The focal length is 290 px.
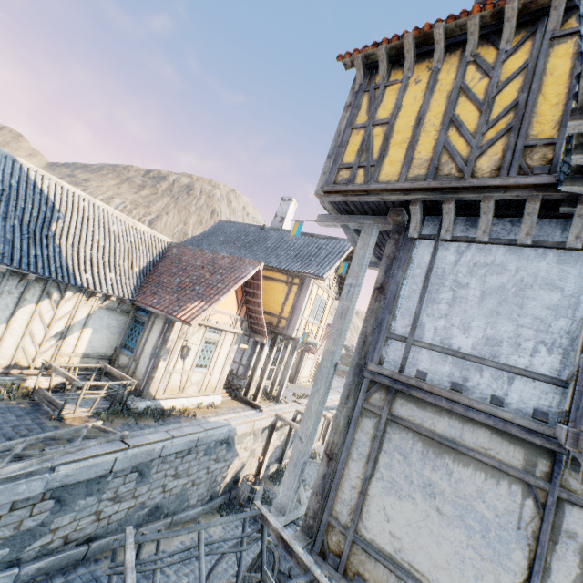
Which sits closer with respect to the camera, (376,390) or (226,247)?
(376,390)

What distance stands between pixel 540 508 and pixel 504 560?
29.3 inches

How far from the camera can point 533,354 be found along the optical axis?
12.4 feet

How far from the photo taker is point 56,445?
6.50 metres

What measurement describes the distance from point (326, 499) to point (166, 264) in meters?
11.0

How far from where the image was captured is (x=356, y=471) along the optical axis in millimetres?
4531

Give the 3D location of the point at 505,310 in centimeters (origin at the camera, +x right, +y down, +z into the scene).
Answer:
(300, 26, 409)

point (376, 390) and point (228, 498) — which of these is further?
point (228, 498)

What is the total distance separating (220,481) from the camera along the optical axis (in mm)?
11445

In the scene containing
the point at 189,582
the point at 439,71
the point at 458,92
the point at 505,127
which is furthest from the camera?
the point at 189,582

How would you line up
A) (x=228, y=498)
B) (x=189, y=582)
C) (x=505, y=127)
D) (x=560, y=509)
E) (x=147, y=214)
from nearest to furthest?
(x=560, y=509) < (x=505, y=127) < (x=189, y=582) < (x=228, y=498) < (x=147, y=214)

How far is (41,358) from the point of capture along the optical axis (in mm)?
9000

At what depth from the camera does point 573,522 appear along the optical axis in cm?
318

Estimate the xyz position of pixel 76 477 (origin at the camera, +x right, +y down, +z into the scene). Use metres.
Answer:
(-4.57, 3.97, 6.21)

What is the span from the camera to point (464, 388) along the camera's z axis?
4086 mm

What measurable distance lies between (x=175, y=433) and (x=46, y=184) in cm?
904

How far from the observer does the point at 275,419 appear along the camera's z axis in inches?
562

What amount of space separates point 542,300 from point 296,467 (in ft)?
15.4

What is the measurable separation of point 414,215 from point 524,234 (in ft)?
5.07

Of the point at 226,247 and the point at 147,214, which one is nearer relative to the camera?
the point at 226,247

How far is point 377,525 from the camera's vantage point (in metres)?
4.17

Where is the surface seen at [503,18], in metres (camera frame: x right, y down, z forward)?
(3.37, -4.34, 4.63)

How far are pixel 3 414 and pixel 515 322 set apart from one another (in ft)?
35.6
